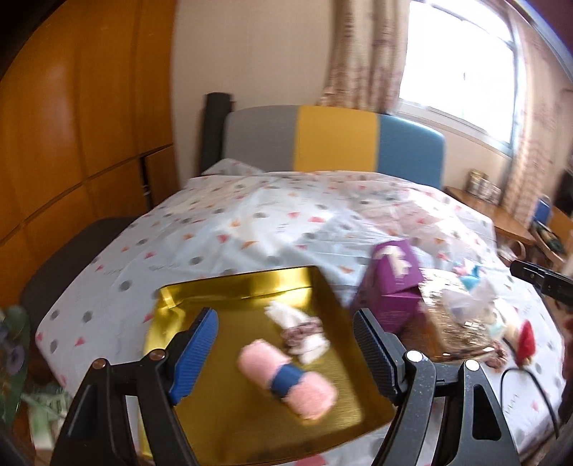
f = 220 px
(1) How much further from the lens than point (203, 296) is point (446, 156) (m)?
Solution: 0.663 m
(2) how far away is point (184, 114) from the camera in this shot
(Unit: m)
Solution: 1.151 m
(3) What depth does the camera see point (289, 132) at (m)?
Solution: 0.931 m
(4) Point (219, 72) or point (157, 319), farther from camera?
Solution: Point (219, 72)
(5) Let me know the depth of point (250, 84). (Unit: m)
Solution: 1.011 m
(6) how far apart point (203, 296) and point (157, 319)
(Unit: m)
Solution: 0.098 m
